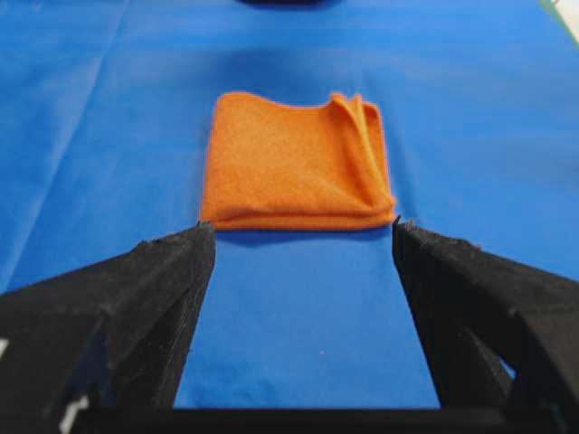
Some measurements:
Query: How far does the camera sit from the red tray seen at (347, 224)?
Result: Red tray not visible.
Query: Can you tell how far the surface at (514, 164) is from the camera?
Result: 46.8 centimeters.
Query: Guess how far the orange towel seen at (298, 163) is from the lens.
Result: 44.1 centimeters.
